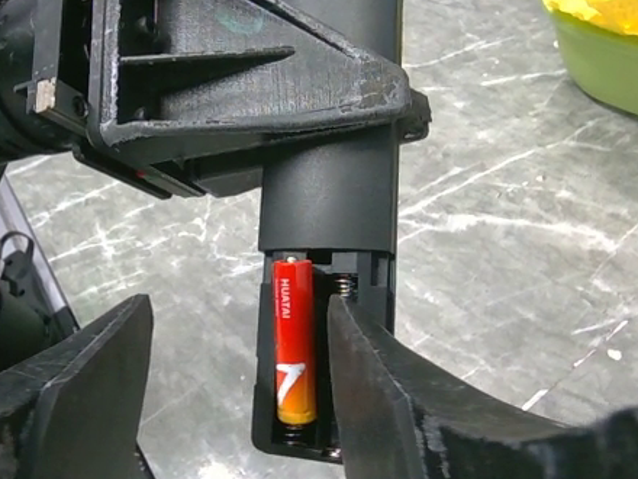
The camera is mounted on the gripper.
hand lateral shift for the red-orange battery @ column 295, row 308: Right: 15 millimetres
